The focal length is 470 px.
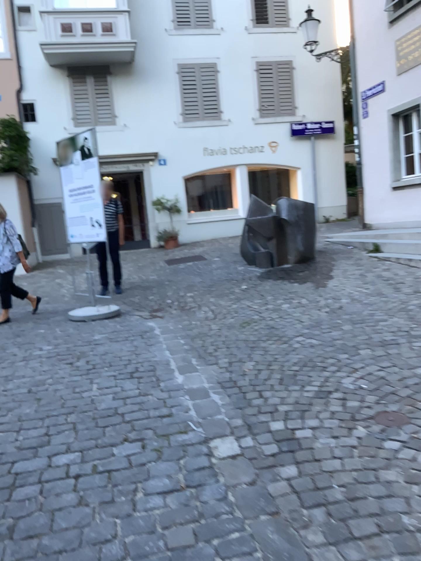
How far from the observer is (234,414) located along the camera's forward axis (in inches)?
111

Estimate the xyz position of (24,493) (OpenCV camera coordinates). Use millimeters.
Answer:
(-873, 1030, 2217)

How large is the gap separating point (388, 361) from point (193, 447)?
1616mm

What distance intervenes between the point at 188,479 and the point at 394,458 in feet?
3.13

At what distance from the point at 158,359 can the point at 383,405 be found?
1946 mm

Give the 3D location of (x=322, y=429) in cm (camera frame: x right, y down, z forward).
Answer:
(60, 83, 250)

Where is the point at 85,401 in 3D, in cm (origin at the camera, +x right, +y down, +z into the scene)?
(-84, 86, 320)

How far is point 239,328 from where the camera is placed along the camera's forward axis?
4.69m

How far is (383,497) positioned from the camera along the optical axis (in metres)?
1.91

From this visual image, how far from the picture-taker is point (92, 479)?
226 centimetres

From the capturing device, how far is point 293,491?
6.67 ft

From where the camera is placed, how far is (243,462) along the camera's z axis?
2301mm

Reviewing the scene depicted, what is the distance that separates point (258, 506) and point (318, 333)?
7.98 ft

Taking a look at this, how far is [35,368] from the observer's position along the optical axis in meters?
3.99

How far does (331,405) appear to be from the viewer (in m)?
2.77

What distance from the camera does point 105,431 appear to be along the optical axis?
2.74 meters

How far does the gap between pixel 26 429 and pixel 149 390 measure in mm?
838
